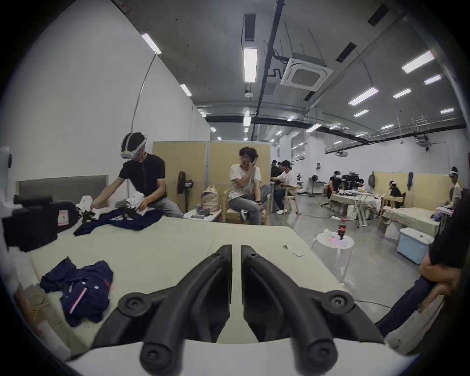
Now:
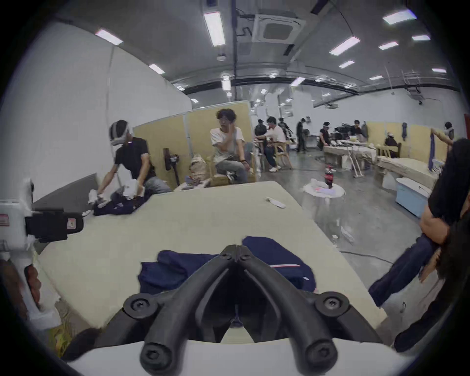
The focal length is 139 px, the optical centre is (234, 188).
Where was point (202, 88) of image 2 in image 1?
[223, 120]
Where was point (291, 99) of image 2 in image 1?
[304, 143]
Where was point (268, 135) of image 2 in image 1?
[281, 177]
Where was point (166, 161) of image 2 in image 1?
[179, 184]
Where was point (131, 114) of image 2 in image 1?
[154, 128]
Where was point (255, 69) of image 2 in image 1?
[276, 111]
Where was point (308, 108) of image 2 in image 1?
[319, 154]
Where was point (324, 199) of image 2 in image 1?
[336, 250]
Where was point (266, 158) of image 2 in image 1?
[274, 200]
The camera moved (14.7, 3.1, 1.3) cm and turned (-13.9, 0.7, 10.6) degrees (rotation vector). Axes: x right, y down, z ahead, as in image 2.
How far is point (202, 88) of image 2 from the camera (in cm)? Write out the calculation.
In image 1: (223, 120)
Lens distortion: too large to triangulate
Depth by eye: about 557.6 cm
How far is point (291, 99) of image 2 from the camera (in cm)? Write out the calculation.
In image 1: (304, 143)
Lens distortion: too large to triangulate
Depth by eye: about 620.1 cm
